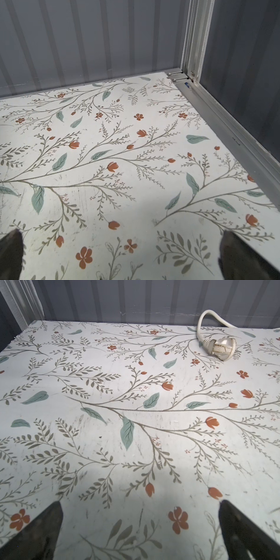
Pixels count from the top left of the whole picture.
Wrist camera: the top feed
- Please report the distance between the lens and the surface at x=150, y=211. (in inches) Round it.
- 9 inches
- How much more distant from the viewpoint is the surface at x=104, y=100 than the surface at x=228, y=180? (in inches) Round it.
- 5 inches
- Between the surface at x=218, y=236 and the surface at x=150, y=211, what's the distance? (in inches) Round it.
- 3 inches
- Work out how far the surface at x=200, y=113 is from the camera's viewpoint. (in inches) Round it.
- 14 inches
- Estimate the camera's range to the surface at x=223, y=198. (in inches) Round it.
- 9 inches
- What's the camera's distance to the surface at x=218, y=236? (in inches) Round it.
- 8 inches
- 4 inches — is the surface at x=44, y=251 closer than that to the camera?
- No
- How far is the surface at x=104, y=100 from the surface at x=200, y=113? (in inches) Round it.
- 7 inches
